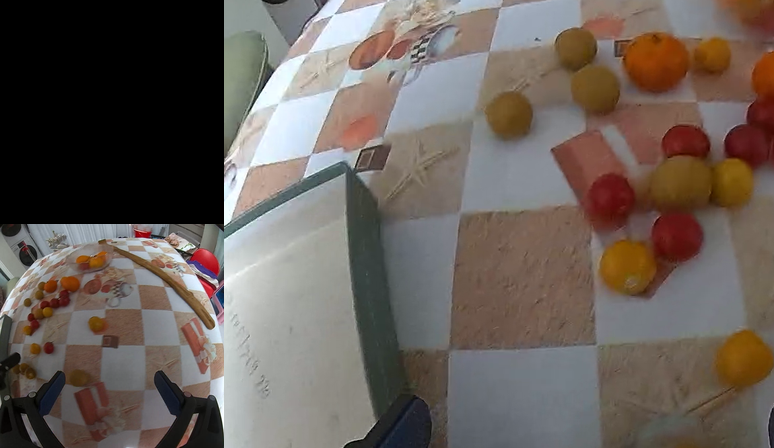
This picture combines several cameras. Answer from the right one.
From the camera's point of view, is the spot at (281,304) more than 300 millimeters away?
No
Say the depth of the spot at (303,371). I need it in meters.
Looks like 0.178 meters.
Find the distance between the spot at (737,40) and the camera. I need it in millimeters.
225 millimeters, roughly.
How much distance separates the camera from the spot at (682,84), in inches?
It's 8.4 inches away.
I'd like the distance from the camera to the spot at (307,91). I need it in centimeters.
Maybe 31.0 centimeters.
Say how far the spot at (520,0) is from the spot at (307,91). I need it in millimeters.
Straight line: 189 millimeters.
